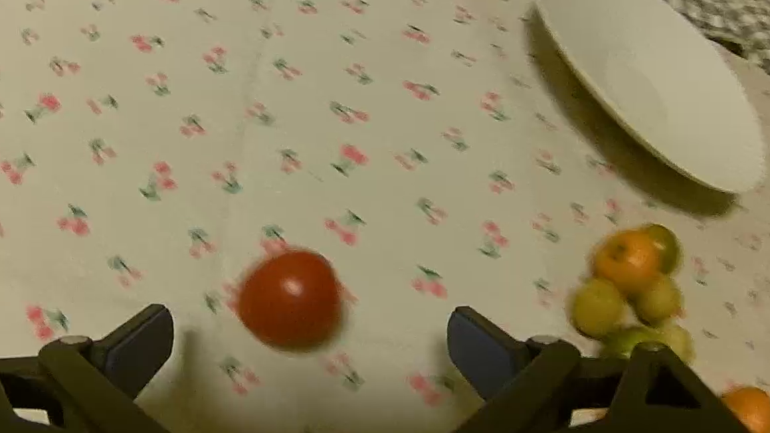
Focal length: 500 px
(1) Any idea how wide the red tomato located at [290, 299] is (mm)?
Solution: 36 millimeters
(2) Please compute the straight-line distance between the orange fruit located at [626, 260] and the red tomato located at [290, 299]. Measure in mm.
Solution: 157 millimeters
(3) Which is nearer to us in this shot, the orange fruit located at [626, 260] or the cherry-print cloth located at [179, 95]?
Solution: the orange fruit
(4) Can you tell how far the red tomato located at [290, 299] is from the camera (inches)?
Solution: 6.5 inches
